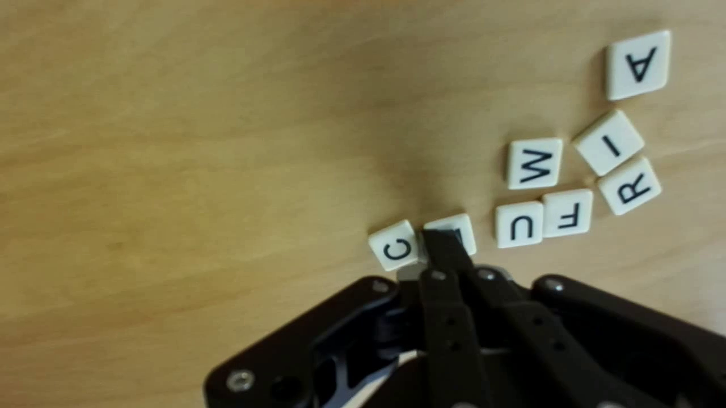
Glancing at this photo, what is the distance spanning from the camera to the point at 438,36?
136 millimetres

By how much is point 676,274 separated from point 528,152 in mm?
100

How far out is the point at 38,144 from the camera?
0.500ft

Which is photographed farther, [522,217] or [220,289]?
[220,289]

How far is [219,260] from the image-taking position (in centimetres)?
17.9

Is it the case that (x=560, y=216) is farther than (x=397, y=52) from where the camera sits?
Yes

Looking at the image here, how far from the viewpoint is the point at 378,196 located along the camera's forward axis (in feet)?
0.540

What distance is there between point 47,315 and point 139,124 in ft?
0.374

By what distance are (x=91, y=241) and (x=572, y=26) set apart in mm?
199

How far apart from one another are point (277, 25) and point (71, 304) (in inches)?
6.25

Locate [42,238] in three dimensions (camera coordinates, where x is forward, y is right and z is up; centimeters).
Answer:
(17.3, -13.4, -1.3)

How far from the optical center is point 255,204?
166 mm

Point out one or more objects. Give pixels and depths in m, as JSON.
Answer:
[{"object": "half-hidden tile", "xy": [467, 232], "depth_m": 0.169}]

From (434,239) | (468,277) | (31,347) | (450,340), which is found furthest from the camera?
(31,347)

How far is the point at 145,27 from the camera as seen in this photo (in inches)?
5.24

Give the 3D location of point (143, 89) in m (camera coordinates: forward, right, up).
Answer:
(0.143, -0.076, 0.041)

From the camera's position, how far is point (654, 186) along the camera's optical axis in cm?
15.9

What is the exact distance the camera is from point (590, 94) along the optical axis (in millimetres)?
146
